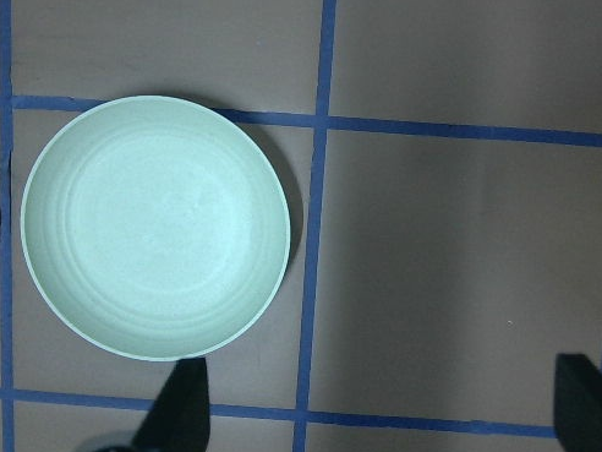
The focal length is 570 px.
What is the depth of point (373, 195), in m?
0.44
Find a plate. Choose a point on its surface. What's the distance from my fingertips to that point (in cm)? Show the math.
Where the fingertips would meet: at (377, 369), depth ≈ 16.0 cm
Plate: at (154, 218), depth ≈ 44.3 cm
Ahead = object depth − fingertip depth = 44.3 − 16.0 = 28.3 cm
Right of the fingertips ≈ -15.3 cm
Down from the fingertips ≈ -1.5 cm
Straight-line distance = √(ahead² + right² + down²) = √(28.3² + (-15.3)² + (-1.5)²) = 32.2 cm
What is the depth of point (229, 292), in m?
0.45
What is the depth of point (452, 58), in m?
0.43
